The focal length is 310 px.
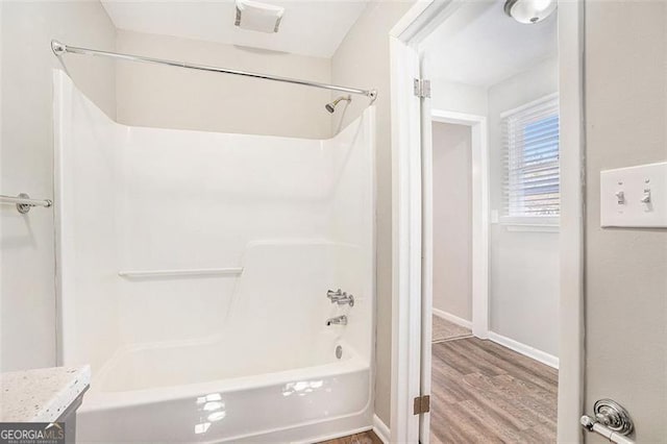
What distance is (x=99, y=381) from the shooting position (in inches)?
62.3

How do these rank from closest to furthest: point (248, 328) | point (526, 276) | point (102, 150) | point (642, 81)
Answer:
1. point (642, 81)
2. point (102, 150)
3. point (248, 328)
4. point (526, 276)

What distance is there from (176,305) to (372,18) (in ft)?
7.27

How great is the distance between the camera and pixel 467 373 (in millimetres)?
2404

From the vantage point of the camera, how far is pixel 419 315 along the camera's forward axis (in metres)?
1.56

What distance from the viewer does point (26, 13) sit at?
47.4 inches

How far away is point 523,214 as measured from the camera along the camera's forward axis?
9.16 feet

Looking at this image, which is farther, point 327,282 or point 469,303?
point 469,303

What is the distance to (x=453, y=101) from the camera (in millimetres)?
3016

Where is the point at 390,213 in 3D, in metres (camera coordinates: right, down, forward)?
(0.29, -0.05, 1.62)

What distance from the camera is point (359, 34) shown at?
2010mm

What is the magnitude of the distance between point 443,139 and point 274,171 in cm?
221

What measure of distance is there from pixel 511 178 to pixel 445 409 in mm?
2076

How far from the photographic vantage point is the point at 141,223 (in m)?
2.11

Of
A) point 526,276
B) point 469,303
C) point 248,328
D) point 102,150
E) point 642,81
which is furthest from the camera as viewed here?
point 469,303

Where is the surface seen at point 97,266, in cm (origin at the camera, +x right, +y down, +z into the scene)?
(-132, 25, 175)

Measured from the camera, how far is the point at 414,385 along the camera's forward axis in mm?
1533

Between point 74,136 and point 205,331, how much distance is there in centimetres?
141

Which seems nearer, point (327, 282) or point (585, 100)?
point (585, 100)

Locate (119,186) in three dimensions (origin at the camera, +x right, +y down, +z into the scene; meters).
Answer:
(-1.40, -0.24, 2.06)

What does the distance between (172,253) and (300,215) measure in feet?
3.07

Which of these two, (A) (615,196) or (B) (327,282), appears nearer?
(A) (615,196)

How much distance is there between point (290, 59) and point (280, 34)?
264 millimetres
